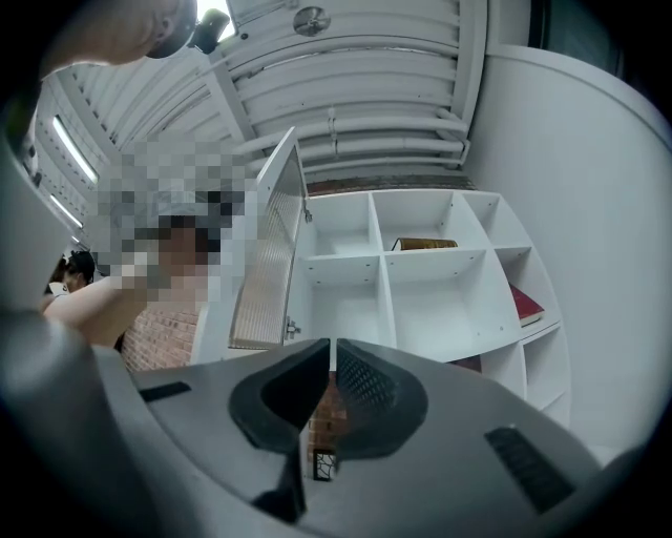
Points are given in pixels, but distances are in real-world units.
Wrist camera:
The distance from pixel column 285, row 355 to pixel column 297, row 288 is 17.6 inches.
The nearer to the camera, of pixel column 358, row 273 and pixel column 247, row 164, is pixel column 358, row 273.
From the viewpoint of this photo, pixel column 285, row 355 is 3.0 inches away.
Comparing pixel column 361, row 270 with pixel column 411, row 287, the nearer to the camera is pixel column 361, row 270.
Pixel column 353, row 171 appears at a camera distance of 47.1 inches.
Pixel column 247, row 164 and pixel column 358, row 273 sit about 48.7 inches from each other.
